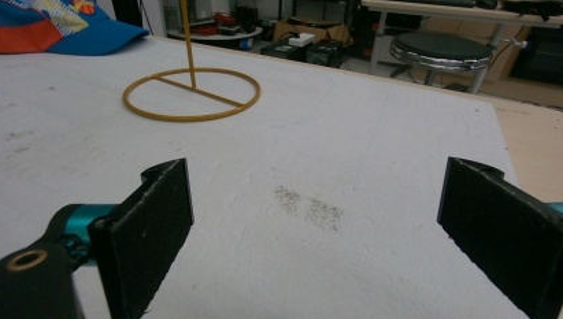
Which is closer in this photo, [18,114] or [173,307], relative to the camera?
[173,307]

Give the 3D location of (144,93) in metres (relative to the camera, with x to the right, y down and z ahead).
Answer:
(-0.162, -0.078, 0.352)

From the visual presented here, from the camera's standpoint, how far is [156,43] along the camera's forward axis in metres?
0.541

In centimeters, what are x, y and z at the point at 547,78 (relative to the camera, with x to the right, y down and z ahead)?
(174.8, -53.2, 193.7)

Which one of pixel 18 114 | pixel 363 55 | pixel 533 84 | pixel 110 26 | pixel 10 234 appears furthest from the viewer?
pixel 363 55

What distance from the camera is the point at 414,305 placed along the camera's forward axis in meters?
0.150

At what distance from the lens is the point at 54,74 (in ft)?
1.285

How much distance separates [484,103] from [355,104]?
0.171 metres

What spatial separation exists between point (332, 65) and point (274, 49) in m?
0.390

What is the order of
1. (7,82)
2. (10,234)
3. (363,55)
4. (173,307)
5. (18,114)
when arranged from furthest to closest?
1. (363,55)
2. (7,82)
3. (18,114)
4. (10,234)
5. (173,307)

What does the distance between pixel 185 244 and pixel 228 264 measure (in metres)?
0.030

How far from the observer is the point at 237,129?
0.958ft

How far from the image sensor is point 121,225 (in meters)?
0.061

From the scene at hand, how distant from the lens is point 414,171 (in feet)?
0.807

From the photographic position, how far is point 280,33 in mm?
2591

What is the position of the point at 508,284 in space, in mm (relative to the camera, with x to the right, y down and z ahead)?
(56, 30, 72)

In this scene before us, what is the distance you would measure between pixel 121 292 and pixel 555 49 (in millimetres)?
2594

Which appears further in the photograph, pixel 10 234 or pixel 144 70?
pixel 144 70

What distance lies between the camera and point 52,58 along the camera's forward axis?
44.7 cm

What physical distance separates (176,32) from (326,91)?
255.7 centimetres

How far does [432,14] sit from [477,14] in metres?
0.165

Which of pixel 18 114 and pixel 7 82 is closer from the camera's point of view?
pixel 18 114

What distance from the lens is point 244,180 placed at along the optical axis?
227mm
